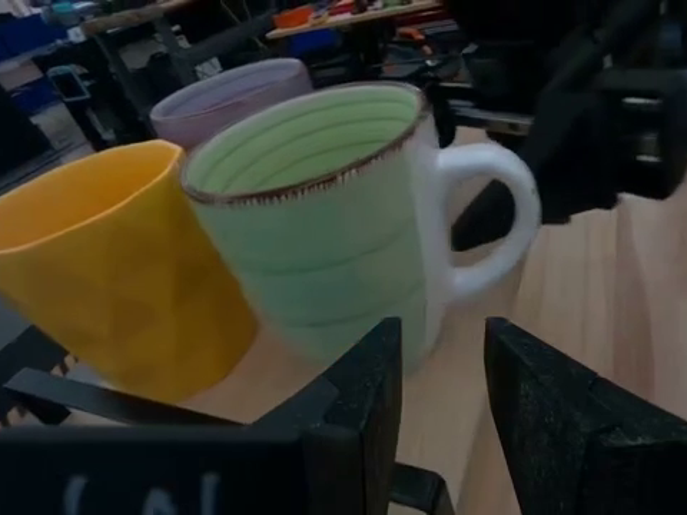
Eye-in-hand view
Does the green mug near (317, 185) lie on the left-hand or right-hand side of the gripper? My answer: left.
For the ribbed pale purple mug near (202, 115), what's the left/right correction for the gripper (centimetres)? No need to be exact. 10 centimetres left, approximately.
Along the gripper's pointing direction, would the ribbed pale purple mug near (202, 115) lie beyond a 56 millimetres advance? Yes
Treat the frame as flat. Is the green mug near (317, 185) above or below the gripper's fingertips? In the frame, the green mug near (317, 185) is above the gripper's fingertips.
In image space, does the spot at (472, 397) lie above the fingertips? No.
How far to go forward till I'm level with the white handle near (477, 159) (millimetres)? I'd say 61 millimetres.
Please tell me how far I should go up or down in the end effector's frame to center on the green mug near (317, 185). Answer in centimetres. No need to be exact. Go 3 centimetres up.
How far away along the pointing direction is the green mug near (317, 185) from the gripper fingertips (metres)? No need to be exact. 0.03 metres from the fingertips.
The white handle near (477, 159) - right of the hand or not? Yes
